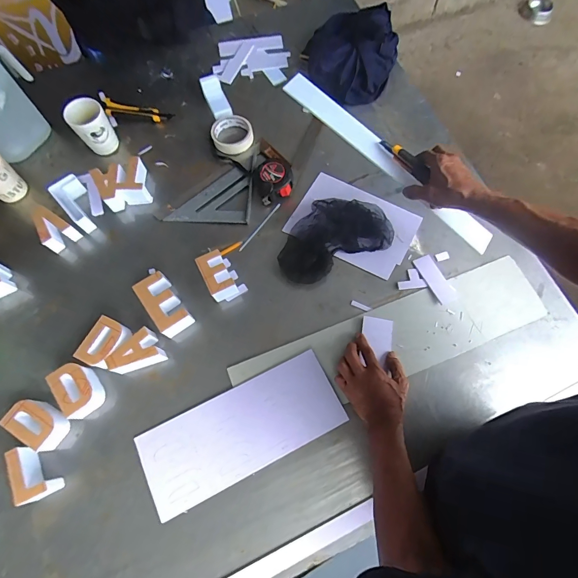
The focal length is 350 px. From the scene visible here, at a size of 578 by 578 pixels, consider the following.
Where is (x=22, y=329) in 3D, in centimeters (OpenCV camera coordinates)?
(-50.0, 8.0, 69.2)

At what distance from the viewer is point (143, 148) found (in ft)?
2.70

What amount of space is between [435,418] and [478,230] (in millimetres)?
350

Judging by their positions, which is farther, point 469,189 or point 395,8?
point 395,8

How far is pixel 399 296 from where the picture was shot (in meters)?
0.67

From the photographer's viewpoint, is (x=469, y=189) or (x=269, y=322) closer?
(x=469, y=189)

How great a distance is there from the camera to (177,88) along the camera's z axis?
914 mm

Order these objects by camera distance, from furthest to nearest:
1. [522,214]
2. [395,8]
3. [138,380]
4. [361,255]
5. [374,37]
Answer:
[395,8] > [374,37] > [361,255] > [138,380] > [522,214]

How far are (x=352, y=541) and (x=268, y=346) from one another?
1.131 ft

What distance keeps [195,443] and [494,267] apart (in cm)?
66.0

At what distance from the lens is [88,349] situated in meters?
0.62

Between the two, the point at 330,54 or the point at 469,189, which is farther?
the point at 330,54

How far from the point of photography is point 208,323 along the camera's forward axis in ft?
2.22

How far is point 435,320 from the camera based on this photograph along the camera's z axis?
2.145 ft

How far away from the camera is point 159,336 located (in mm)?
661

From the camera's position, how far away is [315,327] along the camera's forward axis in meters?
0.66

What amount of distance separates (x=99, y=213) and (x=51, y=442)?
17.74 inches

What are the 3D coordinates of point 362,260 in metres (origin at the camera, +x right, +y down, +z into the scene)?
(0.154, -0.055, 0.707)

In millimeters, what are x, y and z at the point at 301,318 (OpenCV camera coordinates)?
(27, 58, 670)

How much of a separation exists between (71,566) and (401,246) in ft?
2.56

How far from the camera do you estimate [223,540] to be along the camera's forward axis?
530mm

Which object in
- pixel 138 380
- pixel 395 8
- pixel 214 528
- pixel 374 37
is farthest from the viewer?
pixel 395 8

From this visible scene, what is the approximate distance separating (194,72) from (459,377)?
0.93 meters
